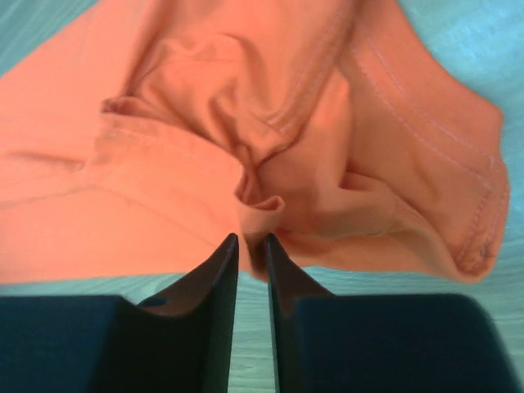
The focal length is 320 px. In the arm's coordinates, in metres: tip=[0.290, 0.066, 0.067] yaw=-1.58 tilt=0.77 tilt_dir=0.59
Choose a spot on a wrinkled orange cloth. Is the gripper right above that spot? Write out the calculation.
Wrinkled orange cloth: pixel (168, 126)
Going straight down, the gripper lands at: (251, 240)
Offset right in the picture ~ -0.063 m
Offset up in the picture ~ 0.051 m
Picture right, in the arm's axes = (cos(yaw), sin(yaw)) = (cos(-1.58), sin(-1.58)) = (-0.009, -1.000)
Picture up, in the arm's axes = (-sin(yaw), cos(yaw)) = (1.000, -0.009)
Move = offset right * picture right + offset up * picture up = -0.063 * (-0.009, -1.000) + 0.051 * (1.000, -0.009) = (0.052, 0.063) m
Goal = tip + move = (0.290, 0.066) + (0.052, 0.063) = (0.342, 0.129) m
Length of the move = sqrt(0.052**2 + 0.063**2) = 0.082 m
Lined up (within 0.02 m)? 0.082 >= 0.02, so no
